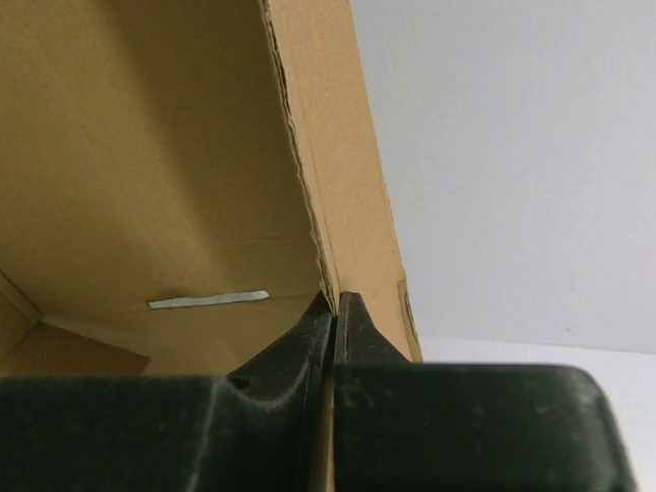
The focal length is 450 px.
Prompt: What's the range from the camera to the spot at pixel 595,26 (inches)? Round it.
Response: Roughly 15 in.

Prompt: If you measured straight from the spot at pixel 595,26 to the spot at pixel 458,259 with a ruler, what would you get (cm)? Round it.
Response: Roughly 31 cm.

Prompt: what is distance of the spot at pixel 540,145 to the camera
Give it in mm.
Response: Looks like 453 mm.

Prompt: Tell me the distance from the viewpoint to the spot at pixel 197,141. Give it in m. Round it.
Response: I'd estimate 0.17 m.

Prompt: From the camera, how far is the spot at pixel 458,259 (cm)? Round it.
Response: It's roughly 59 cm from the lens.

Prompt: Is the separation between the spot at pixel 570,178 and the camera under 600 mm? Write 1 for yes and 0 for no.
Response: 1

